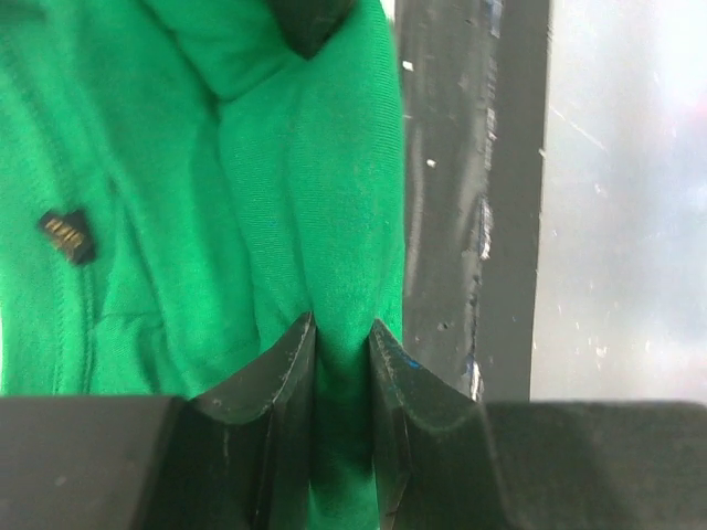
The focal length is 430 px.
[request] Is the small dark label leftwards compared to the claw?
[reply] yep
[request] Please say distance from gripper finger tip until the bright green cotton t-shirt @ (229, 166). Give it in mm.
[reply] approx. 64 mm
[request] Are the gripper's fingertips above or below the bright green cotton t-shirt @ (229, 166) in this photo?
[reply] below
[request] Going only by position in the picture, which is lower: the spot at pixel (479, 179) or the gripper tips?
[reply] the gripper tips
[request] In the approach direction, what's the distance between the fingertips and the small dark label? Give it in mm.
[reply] approx. 12 mm
